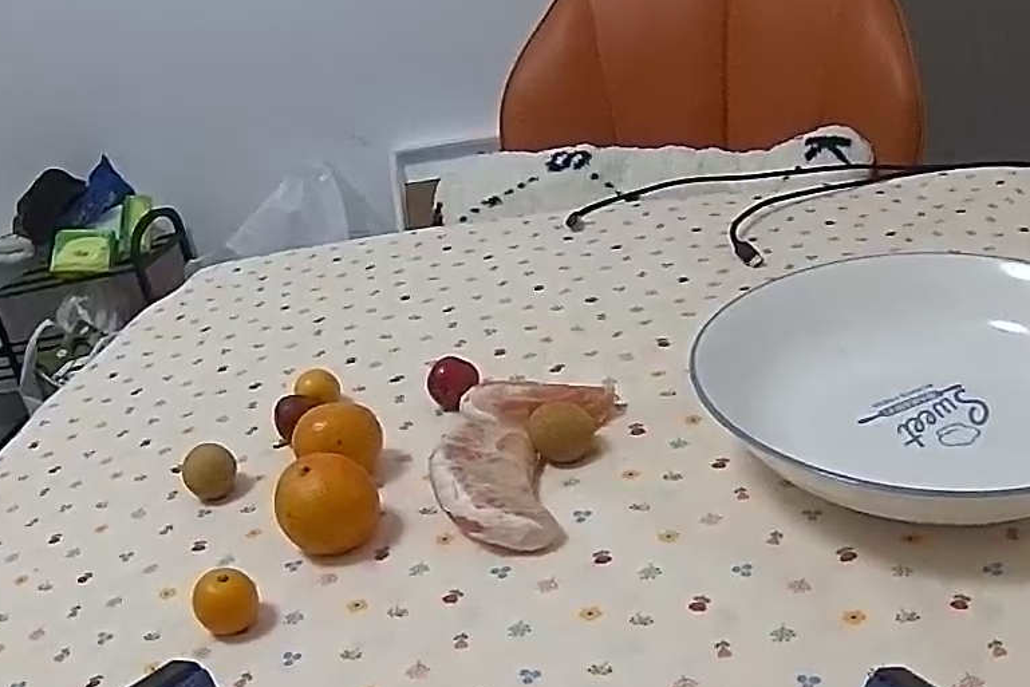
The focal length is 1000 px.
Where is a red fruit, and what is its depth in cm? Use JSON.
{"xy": [449, 379], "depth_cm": 48.3}
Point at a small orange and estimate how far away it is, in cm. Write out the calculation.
Pixel: (322, 494)
Edges: (273, 504), (379, 504)
Span in pixels = 379 − 273 = 106 px
True span ≈ 4.2 cm
Distance from the camera = focal length × true span / span in pixels = 1000 × 4.2 / 106 = 39.6 cm
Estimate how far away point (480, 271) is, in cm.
65.5
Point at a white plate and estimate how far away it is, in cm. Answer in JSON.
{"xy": [932, 386], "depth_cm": 41.9}
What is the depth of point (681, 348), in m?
0.503
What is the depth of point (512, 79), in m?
1.085
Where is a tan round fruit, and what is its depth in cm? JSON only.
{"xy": [560, 427], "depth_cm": 42.1}
